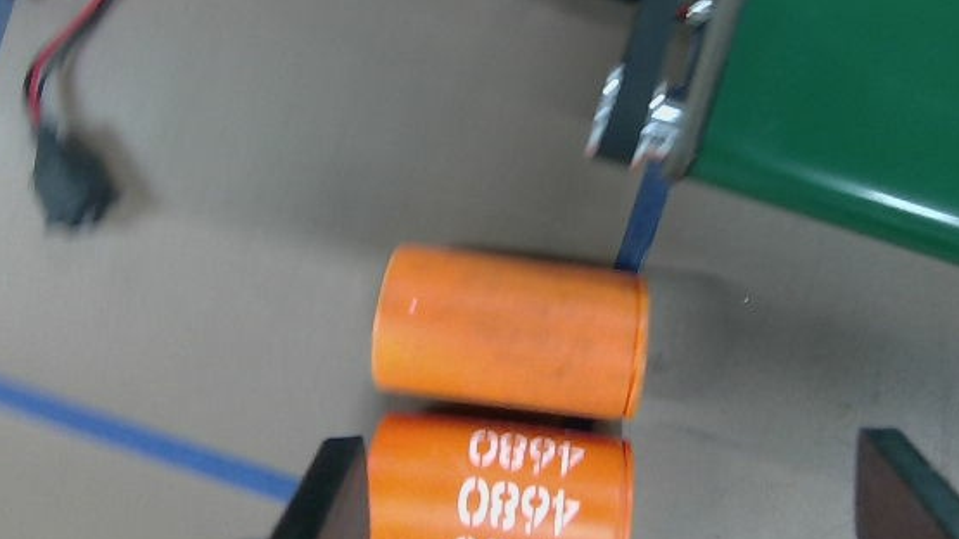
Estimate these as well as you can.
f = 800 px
| true width of the orange cylinder at <546, 336> | 0.048 m |
| the orange cylinder at <546, 336> max extent | 0.084 m |
